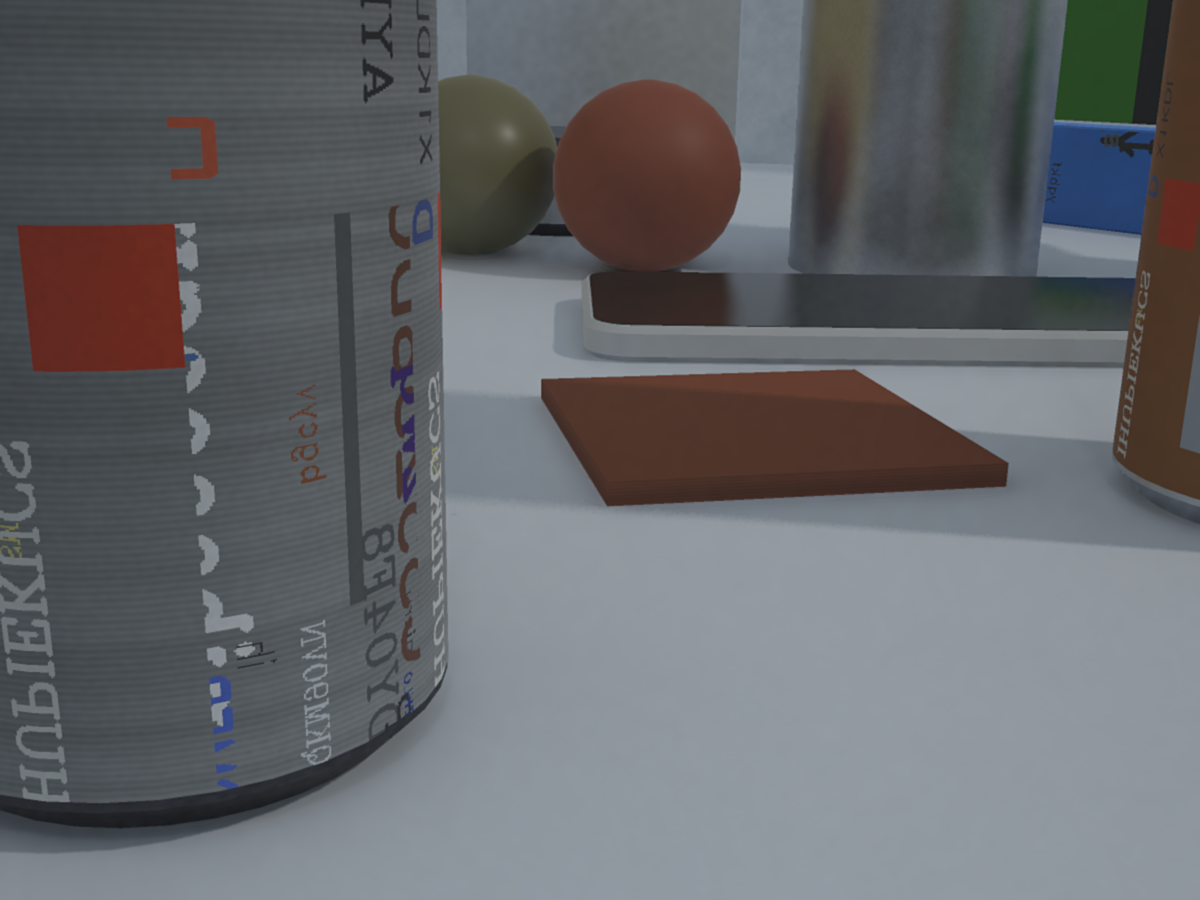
Operator: Can you tell how far the mug at column 924, row 136 is from the camera in meters? Format: JSON
Robot: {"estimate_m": 0.372}
Operator: Depth to the phone at column 856, row 319, please. [meters] Format: JSON
Robot: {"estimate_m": 0.294}
Operator: Find the distance between the ball at column 491, row 164 and the camera. [meters] Format: JSON
Robot: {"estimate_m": 0.399}
Operator: How distant is the ball at column 491, row 164 from the mug at column 924, row 136 in meters? Format: JSON
Robot: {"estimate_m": 0.128}
